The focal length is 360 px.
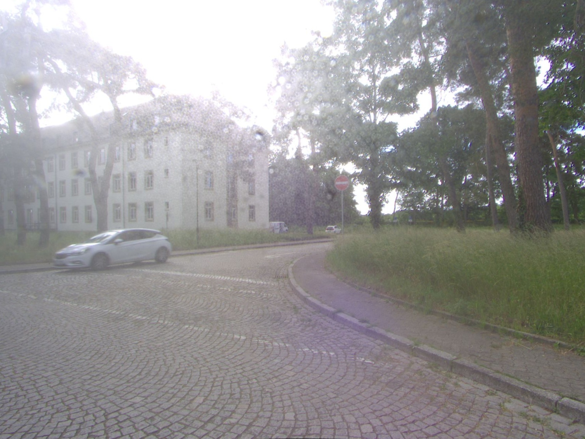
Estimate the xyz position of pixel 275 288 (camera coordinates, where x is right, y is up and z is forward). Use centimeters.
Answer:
(-45, -173, 937)

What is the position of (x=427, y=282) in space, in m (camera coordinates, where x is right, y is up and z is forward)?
(2.58, -1.16, 6.77)

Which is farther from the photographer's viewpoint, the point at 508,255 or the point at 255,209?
the point at 255,209

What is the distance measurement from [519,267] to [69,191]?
56.0 m

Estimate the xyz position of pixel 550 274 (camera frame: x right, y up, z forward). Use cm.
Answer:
(408, -84, 558)

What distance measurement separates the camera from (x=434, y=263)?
679 cm

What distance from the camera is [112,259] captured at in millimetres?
13262

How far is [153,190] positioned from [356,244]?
118ft

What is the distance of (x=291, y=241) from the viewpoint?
32.2 meters

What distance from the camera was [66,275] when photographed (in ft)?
36.6

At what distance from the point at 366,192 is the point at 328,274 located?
31.0ft

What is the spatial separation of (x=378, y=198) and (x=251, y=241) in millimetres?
11919

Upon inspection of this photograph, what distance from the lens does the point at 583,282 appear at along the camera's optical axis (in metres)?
4.93

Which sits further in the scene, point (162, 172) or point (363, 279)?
point (162, 172)

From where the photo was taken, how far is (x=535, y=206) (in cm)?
938

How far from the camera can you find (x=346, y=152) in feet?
58.9

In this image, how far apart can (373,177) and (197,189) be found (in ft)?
87.8

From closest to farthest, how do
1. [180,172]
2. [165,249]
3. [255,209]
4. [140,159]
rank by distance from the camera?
[165,249] < [180,172] < [140,159] < [255,209]

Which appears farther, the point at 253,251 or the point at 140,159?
the point at 140,159

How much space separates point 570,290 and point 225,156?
43079 millimetres

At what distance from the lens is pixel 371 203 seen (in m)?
19.2

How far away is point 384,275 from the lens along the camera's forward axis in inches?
331

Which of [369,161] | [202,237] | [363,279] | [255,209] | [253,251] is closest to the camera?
[363,279]
